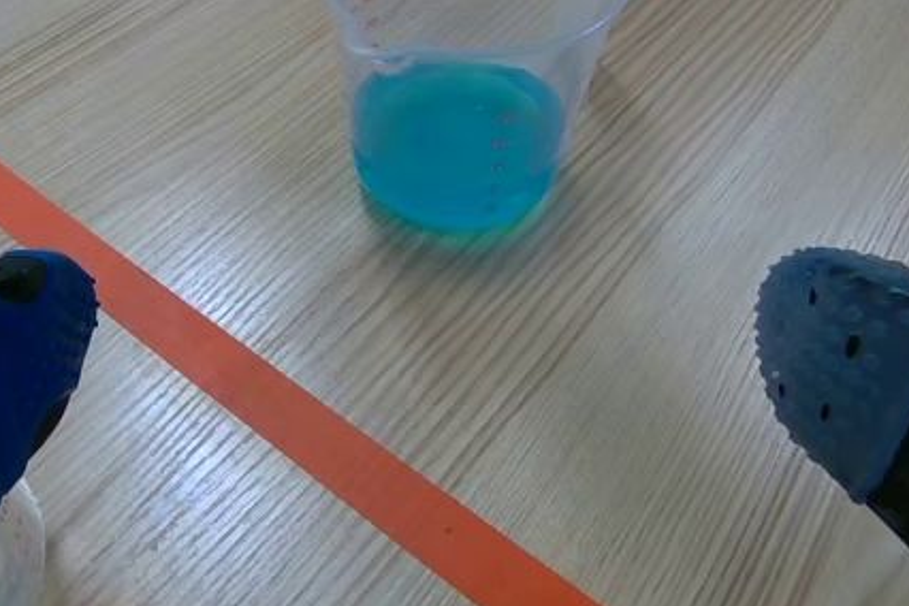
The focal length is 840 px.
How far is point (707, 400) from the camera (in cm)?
24.7
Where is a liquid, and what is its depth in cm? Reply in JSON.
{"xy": [455, 139], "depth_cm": 25.7}
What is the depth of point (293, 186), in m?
0.311
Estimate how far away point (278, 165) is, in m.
0.319
